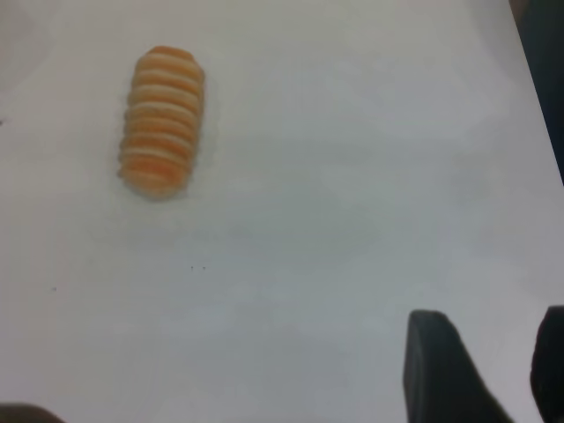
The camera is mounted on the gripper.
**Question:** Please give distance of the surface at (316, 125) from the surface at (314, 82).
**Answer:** roughly 5.1 centimetres

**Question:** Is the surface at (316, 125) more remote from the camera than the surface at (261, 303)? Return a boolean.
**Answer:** true

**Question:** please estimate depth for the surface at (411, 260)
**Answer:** roughly 45.2 centimetres

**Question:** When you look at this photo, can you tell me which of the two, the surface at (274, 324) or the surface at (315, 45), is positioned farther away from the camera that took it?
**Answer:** the surface at (315, 45)

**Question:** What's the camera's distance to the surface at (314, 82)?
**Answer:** roughly 52.7 centimetres

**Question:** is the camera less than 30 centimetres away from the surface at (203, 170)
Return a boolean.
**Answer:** false

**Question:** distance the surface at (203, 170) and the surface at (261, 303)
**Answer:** roughly 13.2 centimetres

